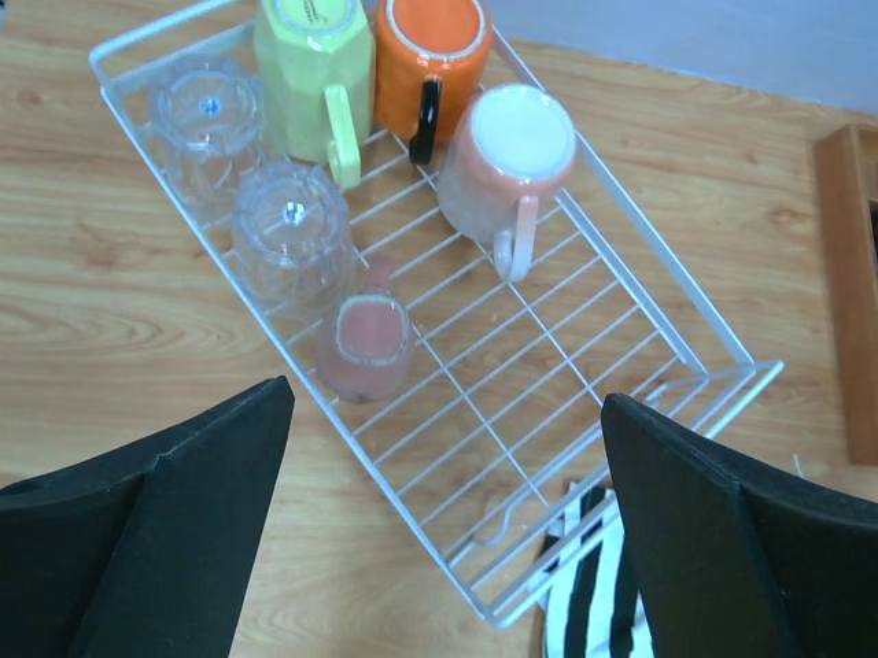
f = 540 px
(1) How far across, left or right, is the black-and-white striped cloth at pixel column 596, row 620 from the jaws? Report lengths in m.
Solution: That's 0.117 m right.
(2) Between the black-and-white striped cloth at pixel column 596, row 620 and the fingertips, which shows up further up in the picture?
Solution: The fingertips are further up in the picture.
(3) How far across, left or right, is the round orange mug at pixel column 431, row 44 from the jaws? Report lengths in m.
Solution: That's 0.017 m left.
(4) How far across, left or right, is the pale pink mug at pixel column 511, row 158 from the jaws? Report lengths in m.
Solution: That's 0.037 m right.
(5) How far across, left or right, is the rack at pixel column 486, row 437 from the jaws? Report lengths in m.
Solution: That's 0.030 m right.
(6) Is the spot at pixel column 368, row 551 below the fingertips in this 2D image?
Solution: Yes.
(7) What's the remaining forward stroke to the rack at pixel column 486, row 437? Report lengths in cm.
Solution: The rack at pixel column 486, row 437 is 13.7 cm ahead.
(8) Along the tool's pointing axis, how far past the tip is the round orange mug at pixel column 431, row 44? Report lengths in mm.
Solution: Around 297 mm forward.
